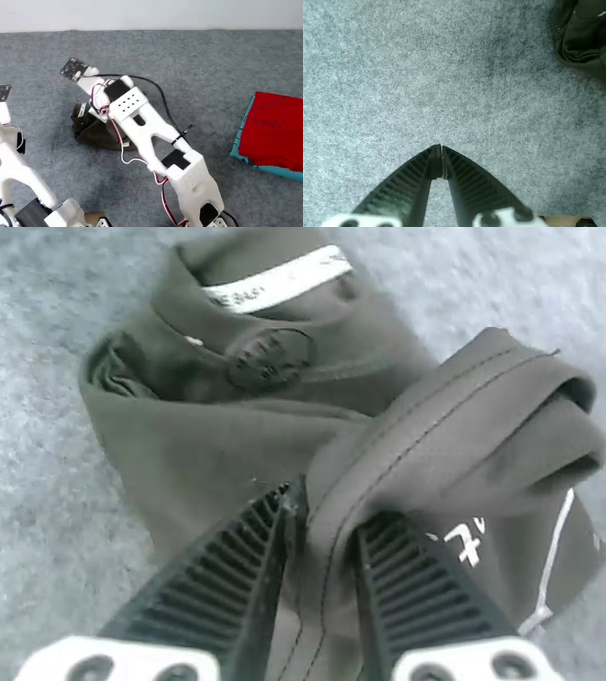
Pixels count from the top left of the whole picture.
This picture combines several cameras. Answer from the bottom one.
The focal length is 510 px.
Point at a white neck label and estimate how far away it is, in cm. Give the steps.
Pixel: (277, 283)
Edges: (273, 266), (285, 301)
Apparent span = sqrt((285 - 273)^2 + (301 - 266)^2) = 37 px
True span: about 1.2 cm
Distance = focal length * true span / apparent span = 510 * 1.2 / 37 = 16.5 cm
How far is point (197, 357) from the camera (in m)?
0.169
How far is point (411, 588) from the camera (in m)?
0.093
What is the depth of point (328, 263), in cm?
17.4
